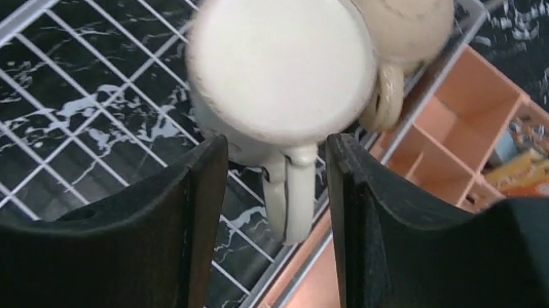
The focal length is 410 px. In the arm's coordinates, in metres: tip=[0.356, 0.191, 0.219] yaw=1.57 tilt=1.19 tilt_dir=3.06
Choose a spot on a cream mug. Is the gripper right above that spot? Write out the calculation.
Cream mug: at (282, 63)
Going straight down, the gripper lands at: (235, 186)
Gap right in the image ≈ 0.009 m
Gap up in the image ≈ 0.050 m
Image right, in the arm's axes = (cos(yaw), sin(yaw)) = (cos(1.57), sin(1.57)) = (0.001, 1.000)
Image up, in the arm's axes = (-sin(yaw), cos(yaw)) = (-1.000, 0.001)
Move = gap right × image right + gap up × image up = 0.009 × (0.001, 1.000) + 0.050 × (-1.000, 0.001) = (-0.050, 0.009) m
New position = tip + move = (0.356, 0.191) + (-0.050, 0.009) = (0.306, 0.200) m
Length of the move = √((-0.050)² + 0.009²) = 0.051 m
Lined up (within 0.02 m)? 0.051 ≥ 0.02, so no
